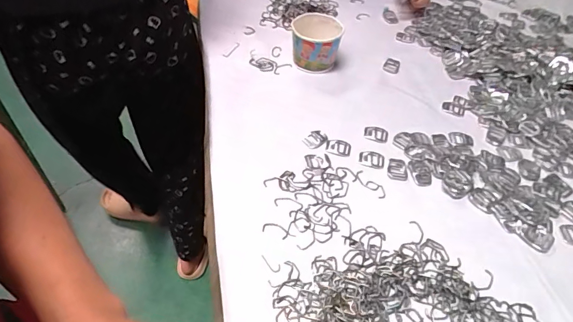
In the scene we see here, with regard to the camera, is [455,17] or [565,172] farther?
[455,17]

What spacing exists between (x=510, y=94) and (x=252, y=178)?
0.502 meters

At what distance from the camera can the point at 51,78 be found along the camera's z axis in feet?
2.126

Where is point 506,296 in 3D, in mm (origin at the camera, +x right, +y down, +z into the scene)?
(263, 161, 468)

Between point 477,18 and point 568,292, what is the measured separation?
2.190ft

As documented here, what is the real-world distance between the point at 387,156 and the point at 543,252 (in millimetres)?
240

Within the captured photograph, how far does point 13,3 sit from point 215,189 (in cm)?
40.0

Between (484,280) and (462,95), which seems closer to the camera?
(484,280)

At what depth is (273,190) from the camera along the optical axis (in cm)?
55.3

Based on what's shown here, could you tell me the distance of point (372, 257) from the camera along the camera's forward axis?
19.44 inches

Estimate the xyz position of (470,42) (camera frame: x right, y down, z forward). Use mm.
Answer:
(387, -250, 825)

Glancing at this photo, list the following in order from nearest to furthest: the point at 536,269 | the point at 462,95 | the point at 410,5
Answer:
the point at 536,269
the point at 462,95
the point at 410,5

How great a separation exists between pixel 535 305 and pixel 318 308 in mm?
259

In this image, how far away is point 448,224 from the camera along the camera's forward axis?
0.533m

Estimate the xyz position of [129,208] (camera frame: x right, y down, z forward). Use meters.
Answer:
(-0.520, 0.157, 1.304)

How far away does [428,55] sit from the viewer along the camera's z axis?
0.822m

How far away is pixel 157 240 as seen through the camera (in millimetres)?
1338

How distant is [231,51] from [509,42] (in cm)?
59.5

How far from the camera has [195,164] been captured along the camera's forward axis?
988mm

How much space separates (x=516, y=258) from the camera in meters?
0.507

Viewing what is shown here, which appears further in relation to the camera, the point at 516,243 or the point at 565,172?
the point at 565,172

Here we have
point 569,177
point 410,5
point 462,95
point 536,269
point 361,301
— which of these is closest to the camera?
point 361,301

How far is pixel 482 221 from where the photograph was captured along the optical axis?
544mm
